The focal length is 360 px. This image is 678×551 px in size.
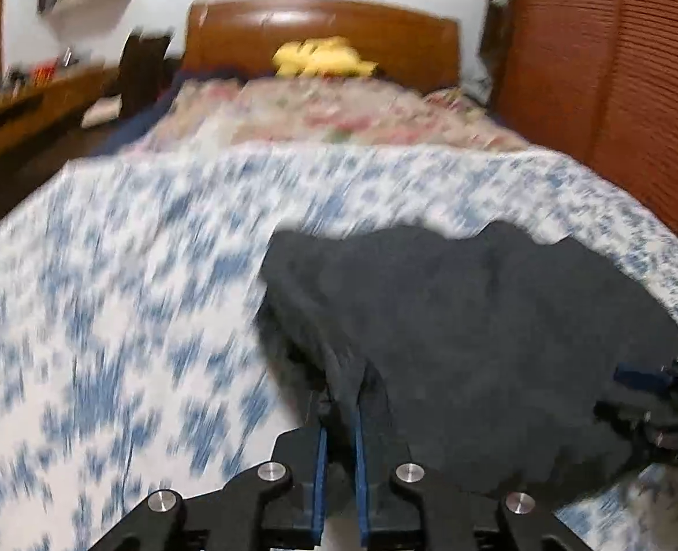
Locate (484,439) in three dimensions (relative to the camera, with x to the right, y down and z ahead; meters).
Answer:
(0.081, 0.088, 0.171)

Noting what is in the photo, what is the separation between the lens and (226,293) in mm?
322

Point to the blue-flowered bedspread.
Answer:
(91, 304)

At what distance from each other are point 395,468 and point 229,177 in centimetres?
55.1

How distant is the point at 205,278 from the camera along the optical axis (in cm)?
33.7

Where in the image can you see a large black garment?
[477,332]

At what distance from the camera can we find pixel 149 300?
0.306m

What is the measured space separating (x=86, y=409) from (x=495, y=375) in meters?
0.288

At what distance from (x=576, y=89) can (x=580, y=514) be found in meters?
1.392

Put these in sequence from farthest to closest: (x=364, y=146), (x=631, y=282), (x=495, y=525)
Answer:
(x=364, y=146) → (x=631, y=282) → (x=495, y=525)

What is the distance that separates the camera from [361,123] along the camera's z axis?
0.995 m

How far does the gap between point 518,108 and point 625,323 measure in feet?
4.589

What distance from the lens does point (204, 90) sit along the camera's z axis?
1.276 meters

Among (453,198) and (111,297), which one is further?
(453,198)

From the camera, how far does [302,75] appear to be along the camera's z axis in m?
1.429

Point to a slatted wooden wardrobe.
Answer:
(668, 100)

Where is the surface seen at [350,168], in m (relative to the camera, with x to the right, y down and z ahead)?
(0.021, -0.193, 0.627)

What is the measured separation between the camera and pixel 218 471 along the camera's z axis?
0.177 m

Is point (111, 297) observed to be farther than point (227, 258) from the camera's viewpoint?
No

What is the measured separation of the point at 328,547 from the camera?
147 mm
